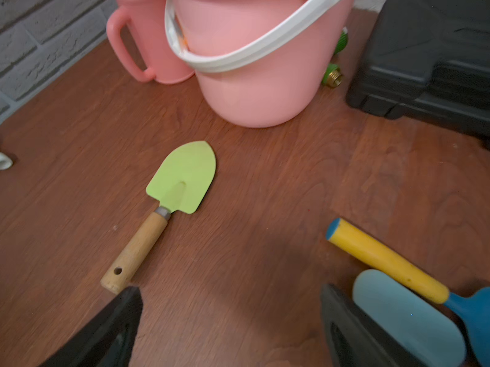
Query: Which way is the green trowel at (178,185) from the fingertips, left or right, and how far?
Result: 72 millimeters left
Query: What planar move lines the claw up with the bucket at (264,43), no forward motion?
Result: 23 millimeters right / 106 millimeters up
Query: How far must I push the gripper forward so the fingertips line up with the green trowel?
Result: About 173 millimeters
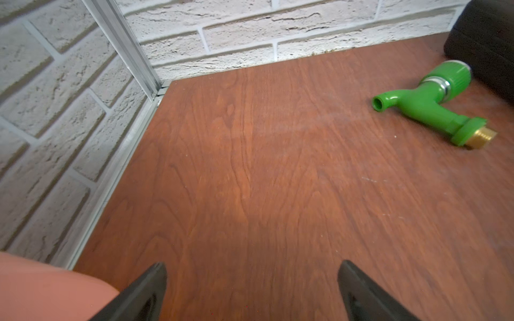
Query: Which way is the green tap from the fingertips, left or right, and how far?
Result: 219 millimeters right
Query: How far must I push the gripper forward so the fingertips line up with the green tap?
Result: About 157 millimeters
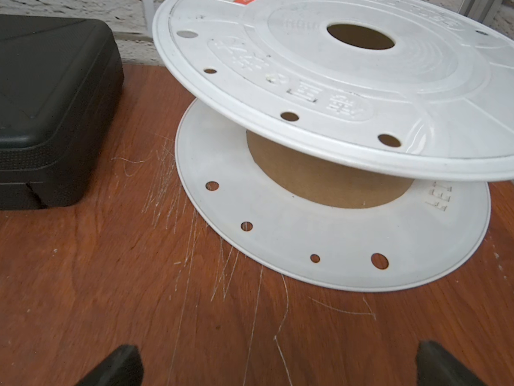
Query: Which way is the black case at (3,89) from the fingertips, left or right, and how far?
Result: 183 millimeters left
Query: How far must I push the gripper forward so the fingertips line up with the black case?
Result: About 133 millimeters
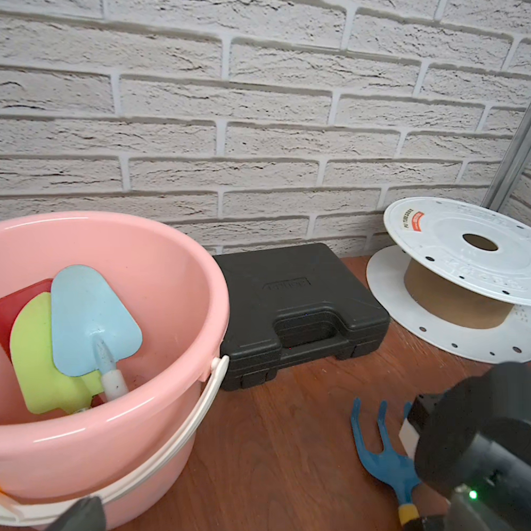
Query: Which way is the pale blue trowel from the fingertips, left or right, and how far?
Result: 162 millimeters left
Query: How far must I push the gripper forward so the fingertips line up with the pale blue trowel?
Result: About 212 millimeters
